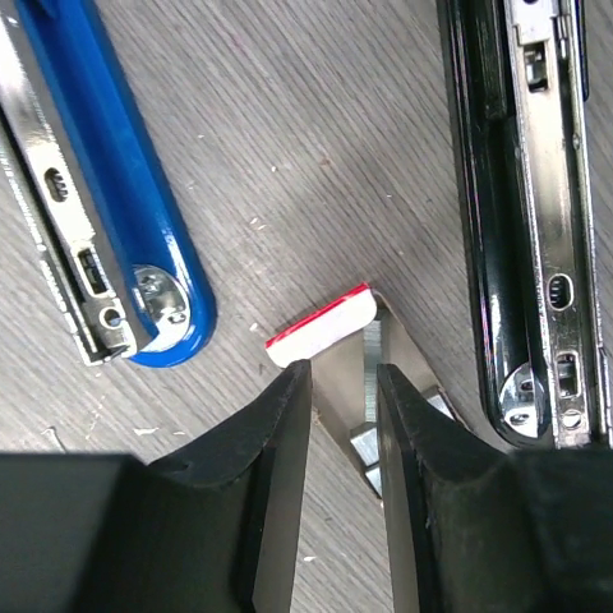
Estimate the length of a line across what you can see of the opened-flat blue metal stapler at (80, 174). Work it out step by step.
Real size ≈ 4.0 cm
Edge pixels: (18, 200), (153, 145)
Apparent size = sqrt((153 - 18)^2 + (200 - 145)^2) = 146 px
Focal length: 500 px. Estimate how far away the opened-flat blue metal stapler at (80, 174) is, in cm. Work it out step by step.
Depth = focal length * real size / apparent size = 500 * 4.0 / 146 = 13.7 cm
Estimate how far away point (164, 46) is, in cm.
14.2
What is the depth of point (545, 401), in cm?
14.3
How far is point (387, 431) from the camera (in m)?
0.102
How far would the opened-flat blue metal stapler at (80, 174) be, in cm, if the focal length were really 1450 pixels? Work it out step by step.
Depth = focal length * real size / apparent size = 1450 * 4.0 / 146 = 39.7 cm
